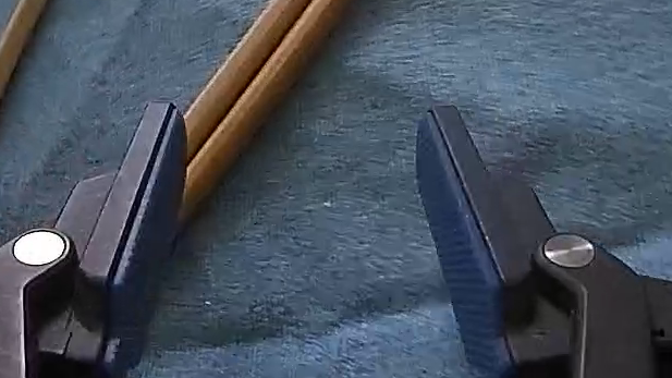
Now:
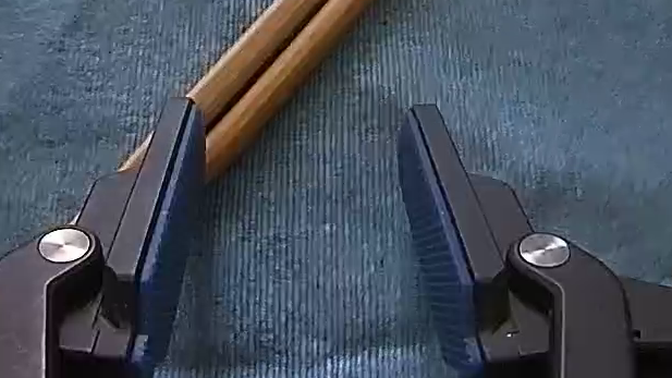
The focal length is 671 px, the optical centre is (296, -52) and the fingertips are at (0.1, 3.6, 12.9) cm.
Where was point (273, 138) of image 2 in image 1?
[275, 129]
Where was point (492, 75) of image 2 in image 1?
[481, 39]
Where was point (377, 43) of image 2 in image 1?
[366, 29]
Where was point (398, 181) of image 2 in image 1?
[410, 168]
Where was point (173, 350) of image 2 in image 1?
[183, 334]
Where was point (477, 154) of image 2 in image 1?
[470, 116]
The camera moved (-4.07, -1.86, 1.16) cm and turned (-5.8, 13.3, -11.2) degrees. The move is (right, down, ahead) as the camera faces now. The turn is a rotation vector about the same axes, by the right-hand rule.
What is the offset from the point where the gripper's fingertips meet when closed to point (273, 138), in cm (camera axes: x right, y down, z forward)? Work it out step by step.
In image 1: (275, 129)
Lens distortion: small
With the camera's turn undone = (275, 129) rotated by (5.8, -13.3, 11.2) degrees = (89, 41)
Shift in x = 89 − 273 = -184 px
Pixels from centre = 89 − 296 = -207 px
Depth = (focal length × move right − pixels from centre × move ahead) ÷ shift = (671 × (-4.07) − (-207) × 1.16) ÷ (-184) = (-2730.97 − (-240.12)) ÷ (-184) = -2490.85 ÷ (-184) = 13.5 cm
Right of the camera = (x − centre x) × depth ÷ focal length = (273 − 296) × 13.5 ÷ 671 = -0.5 cm
Down from the camera = (y − centre y) × depth ÷ focal length = (138 − (-52)) × 13.5 ÷ 671 = 3.8 cm
From the fingertips = (right, down, depth) − fingertips = (-0.5, 3.8, 13.5) − (0.1, 3.6, 12.9) = (-0.6, 0.2, 0.6) cm
Is that point where the fingertips would close? yes
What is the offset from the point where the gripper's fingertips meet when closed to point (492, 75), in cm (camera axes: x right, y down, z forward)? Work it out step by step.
In image 1: (481, 39)
Lens distortion: small
With the camera's turn undone = (481, 39) rotated by (5.8, -13.3, 11.2) degrees = (307, -13)
Shift in x = 307 − 492 = -185 px
Pixels from centre = 307 − 296 = 11 px
Depth = (focal length × move right − pixels from centre × move ahead) ÷ shift = (671 × (-4.07) − 11 × 1.16) ÷ (-185) = (-2730.97 − 12.76) ÷ (-185) = -2743.73 ÷ (-185) = 14.8 cm
Right of the camera ≈ 4.5 cm
Down from the camera ≈ 2.9 cm
From the fingertips = (right, down, depth) − fingertips = (4.5, 2.9, 14.8) − (0.1, 3.6, 12.9) = (4.4, -0.7, 1.9) cm
Is that point where the fingertips would close? no
